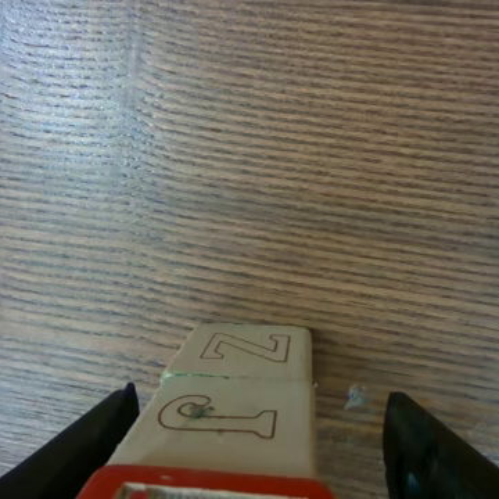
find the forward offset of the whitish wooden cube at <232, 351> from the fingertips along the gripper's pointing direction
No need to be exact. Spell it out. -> one centimetre
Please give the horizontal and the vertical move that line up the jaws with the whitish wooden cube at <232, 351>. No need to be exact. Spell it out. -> one centimetre left, one centimetre up
